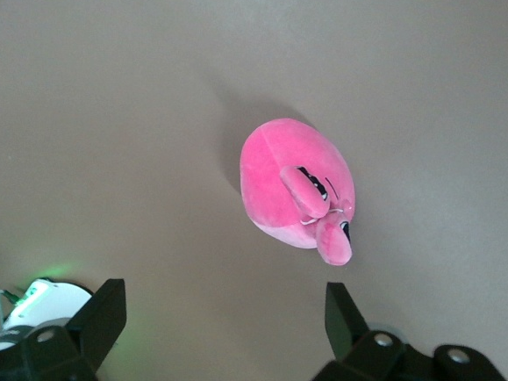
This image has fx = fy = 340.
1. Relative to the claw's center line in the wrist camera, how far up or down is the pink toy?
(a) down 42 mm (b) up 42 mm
b
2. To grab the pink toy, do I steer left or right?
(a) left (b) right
b
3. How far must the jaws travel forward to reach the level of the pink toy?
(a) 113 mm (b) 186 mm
b
